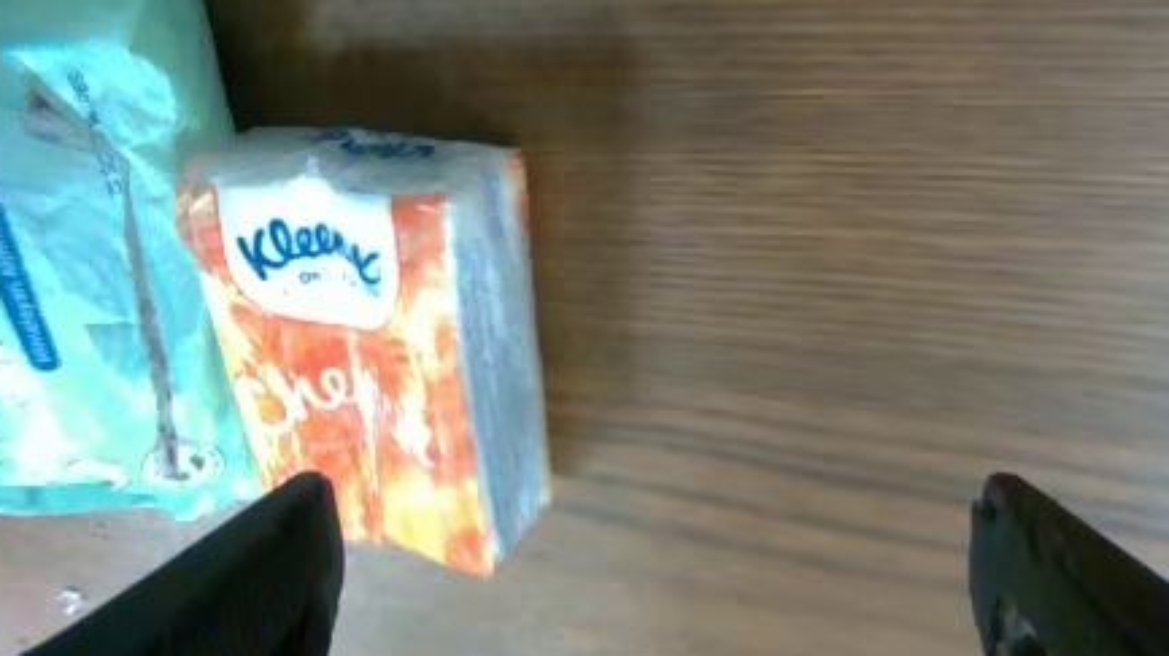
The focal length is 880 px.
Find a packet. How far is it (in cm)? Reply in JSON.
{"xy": [355, 228], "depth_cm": 13.2}
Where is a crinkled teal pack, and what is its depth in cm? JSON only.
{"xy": [6, 109], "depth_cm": 13.2}
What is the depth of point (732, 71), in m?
0.132
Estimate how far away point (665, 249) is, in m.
0.148
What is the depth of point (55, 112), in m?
0.134
